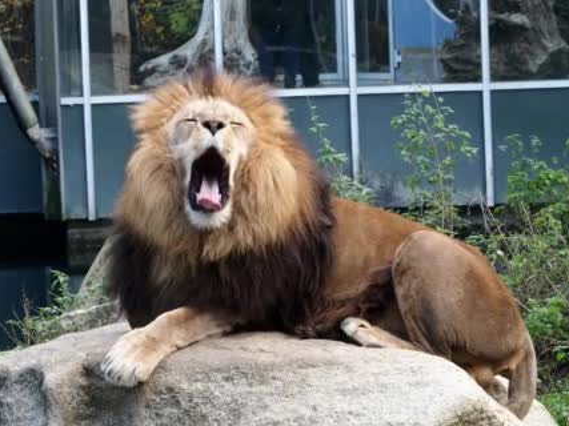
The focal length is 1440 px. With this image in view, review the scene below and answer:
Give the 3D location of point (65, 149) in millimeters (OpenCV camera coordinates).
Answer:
(-2524, -731, 16619)

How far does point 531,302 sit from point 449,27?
26.8ft

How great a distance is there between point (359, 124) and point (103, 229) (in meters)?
3.21

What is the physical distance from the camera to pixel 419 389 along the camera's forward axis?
5572 mm

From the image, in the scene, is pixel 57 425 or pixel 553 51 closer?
pixel 57 425

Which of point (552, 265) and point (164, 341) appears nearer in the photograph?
point (164, 341)

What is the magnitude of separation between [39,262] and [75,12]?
3480 millimetres

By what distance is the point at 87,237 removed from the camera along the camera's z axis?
16609 mm

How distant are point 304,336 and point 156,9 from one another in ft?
35.9

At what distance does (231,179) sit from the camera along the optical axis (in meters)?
6.30

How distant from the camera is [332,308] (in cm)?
669

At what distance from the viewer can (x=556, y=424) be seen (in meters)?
7.22

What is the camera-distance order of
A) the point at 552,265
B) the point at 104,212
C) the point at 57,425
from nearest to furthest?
the point at 57,425
the point at 552,265
the point at 104,212

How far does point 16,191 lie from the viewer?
1868 centimetres

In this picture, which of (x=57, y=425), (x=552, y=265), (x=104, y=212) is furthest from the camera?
(x=104, y=212)

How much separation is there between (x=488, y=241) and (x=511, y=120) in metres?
6.77

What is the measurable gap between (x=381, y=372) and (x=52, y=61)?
12.0m

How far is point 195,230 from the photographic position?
628cm

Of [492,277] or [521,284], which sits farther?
[521,284]

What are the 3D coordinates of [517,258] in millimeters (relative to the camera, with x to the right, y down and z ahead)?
(1599, 315, 9937)

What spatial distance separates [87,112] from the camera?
54.4ft

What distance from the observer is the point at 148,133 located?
6539mm

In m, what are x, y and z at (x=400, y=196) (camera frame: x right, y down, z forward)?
(1.30, -0.19, 16.28)
